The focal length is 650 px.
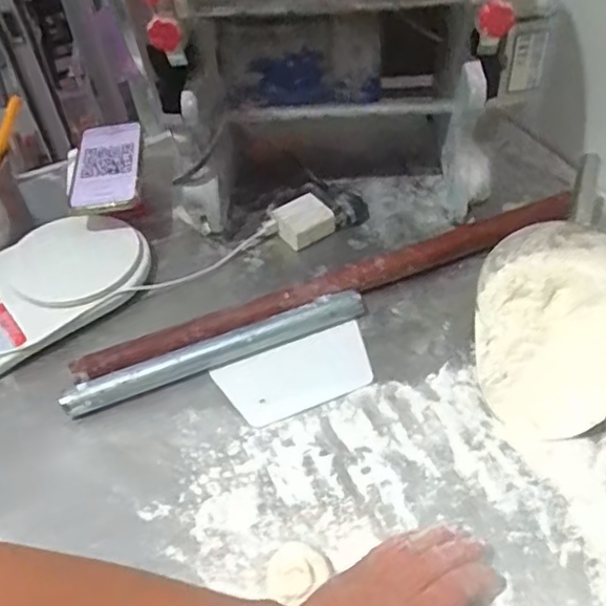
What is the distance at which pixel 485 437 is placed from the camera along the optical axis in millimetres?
553

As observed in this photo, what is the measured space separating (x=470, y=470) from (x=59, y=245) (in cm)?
49.0

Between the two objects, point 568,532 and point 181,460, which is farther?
point 181,460

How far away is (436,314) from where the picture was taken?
0.649 meters

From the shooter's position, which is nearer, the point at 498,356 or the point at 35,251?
the point at 498,356

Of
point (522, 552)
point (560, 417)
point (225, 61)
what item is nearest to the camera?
point (522, 552)

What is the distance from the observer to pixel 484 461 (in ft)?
1.758

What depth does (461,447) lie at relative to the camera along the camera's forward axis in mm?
549

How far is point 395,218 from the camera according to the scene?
2.457ft

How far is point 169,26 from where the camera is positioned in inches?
21.23

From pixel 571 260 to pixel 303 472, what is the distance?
1.101 feet

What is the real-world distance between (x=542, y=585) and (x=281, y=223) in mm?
429

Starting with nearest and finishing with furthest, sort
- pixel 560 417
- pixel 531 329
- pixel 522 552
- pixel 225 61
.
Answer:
pixel 522 552, pixel 560 417, pixel 531 329, pixel 225 61

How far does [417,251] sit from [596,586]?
345mm

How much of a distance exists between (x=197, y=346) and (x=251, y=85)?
30.4 centimetres

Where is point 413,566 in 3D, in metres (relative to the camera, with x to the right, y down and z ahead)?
(0.072, 0.171, 0.419)

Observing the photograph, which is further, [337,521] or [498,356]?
[498,356]

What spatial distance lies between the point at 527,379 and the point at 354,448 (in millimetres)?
162

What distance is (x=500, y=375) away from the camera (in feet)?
1.858

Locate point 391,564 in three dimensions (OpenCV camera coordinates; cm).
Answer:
(5.8, 17.1, 42.3)

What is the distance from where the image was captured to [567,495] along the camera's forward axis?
0.509 meters

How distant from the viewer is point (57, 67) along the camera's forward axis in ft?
7.704

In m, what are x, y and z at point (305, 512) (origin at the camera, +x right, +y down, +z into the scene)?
(0.002, 0.167, 0.517)
